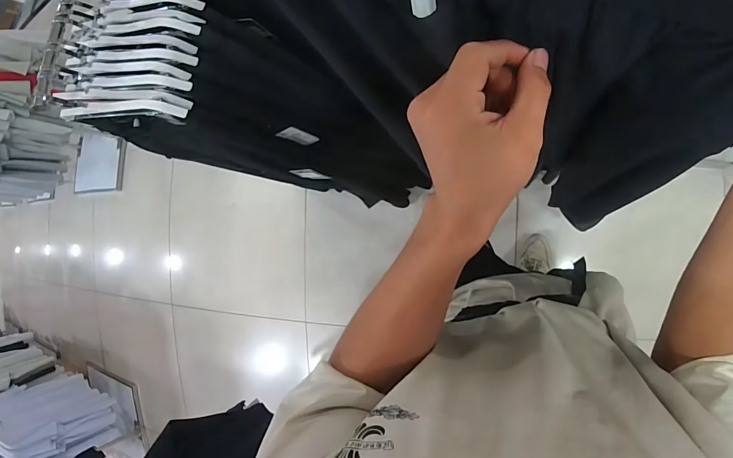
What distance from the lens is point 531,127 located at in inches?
8.44

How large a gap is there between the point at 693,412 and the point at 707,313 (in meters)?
0.08

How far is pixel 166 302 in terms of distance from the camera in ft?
6.33

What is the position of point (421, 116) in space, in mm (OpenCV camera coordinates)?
(31, -66, 233)

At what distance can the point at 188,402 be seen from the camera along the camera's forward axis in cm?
189.0

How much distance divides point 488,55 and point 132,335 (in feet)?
8.27

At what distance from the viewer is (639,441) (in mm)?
207

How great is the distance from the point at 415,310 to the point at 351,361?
0.276 ft

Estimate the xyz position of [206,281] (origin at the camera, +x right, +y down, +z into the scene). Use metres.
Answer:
(-0.762, 0.229, 1.821)

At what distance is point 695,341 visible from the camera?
0.827 ft

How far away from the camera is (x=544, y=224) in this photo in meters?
1.35

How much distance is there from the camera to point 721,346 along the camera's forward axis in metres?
0.23

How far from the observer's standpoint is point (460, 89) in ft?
0.69

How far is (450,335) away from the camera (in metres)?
0.40

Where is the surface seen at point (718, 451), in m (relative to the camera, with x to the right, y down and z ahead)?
(0.229, 0.149, 0.167)
